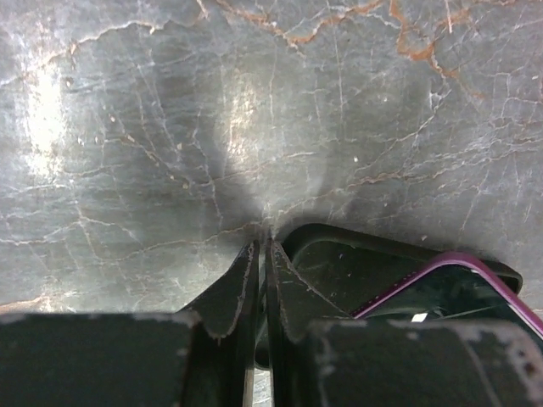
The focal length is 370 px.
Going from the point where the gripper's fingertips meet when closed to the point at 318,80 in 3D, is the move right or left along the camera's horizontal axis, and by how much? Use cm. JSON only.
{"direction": "right", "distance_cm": 2.0}

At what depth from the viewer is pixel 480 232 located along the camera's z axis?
0.192m

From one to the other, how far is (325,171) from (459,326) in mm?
115

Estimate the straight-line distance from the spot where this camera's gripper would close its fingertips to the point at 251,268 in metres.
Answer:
0.038

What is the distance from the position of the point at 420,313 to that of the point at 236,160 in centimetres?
12.9

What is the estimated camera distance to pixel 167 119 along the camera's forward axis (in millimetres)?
118

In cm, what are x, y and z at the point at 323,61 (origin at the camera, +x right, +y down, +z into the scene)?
(1.8, -4.9, 12.5)

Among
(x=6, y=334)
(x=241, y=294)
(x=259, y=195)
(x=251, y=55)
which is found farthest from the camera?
(x=259, y=195)

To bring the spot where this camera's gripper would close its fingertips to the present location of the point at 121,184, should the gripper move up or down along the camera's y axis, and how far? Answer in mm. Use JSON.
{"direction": "up", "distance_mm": 25}

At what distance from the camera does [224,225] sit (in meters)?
0.143

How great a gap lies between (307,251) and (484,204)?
9.7 centimetres

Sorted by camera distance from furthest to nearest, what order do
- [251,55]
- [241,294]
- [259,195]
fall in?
[259,195] > [251,55] > [241,294]

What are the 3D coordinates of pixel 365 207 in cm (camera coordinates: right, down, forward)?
(4.1, 0.2, 16.0)

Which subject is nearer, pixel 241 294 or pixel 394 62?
pixel 241 294

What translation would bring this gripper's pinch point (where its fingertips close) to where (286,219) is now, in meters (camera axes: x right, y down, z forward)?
(0.010, -0.013, 0.001)

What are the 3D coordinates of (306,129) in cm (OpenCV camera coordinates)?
(1.3, -2.7, 13.5)

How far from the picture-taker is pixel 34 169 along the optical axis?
11.2 cm

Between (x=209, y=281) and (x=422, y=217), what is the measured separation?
10.2cm

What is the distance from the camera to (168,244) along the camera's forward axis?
0.139 meters

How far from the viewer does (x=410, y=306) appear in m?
0.184

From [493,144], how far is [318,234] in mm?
92

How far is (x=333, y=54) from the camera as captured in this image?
0.125 m

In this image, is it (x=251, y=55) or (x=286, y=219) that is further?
(x=286, y=219)

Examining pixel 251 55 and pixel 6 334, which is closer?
pixel 6 334

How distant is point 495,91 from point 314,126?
8.2 centimetres

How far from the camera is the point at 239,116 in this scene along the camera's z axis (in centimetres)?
12.5

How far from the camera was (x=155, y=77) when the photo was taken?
0.111 m
